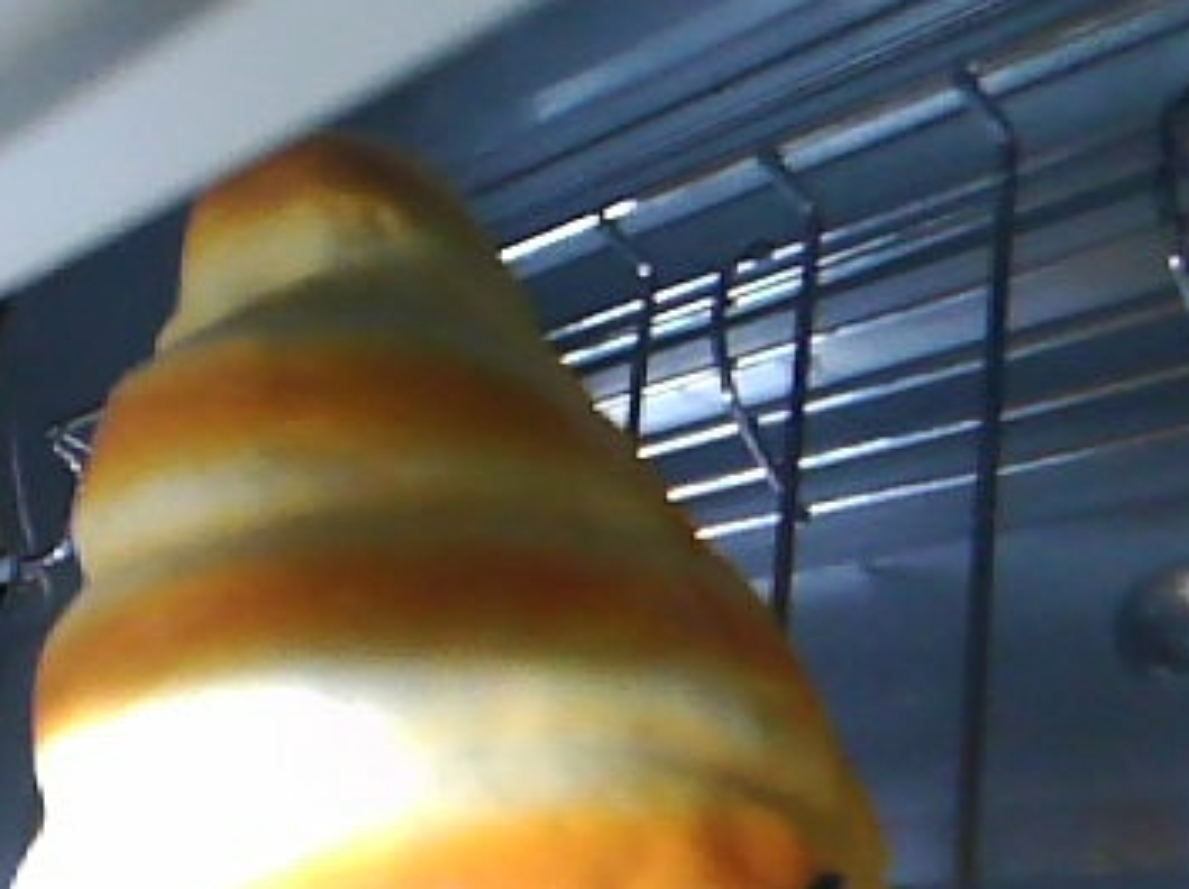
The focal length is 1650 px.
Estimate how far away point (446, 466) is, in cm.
10.9
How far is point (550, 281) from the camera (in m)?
0.296
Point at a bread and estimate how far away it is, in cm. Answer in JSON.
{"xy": [453, 796], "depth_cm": 9.9}
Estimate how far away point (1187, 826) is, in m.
0.186
